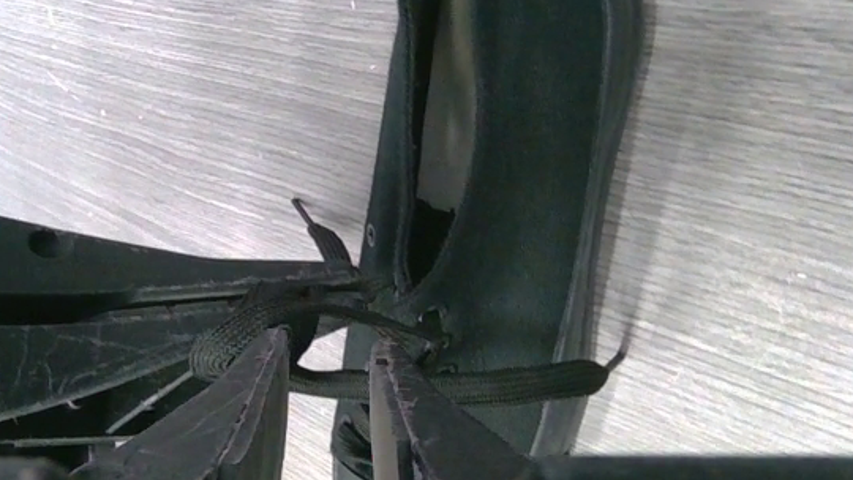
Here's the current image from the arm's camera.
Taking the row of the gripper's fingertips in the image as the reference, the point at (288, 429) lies below it.
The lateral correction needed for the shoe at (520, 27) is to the right.
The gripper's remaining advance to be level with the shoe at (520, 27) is 3 inches.
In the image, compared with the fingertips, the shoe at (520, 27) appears higher.
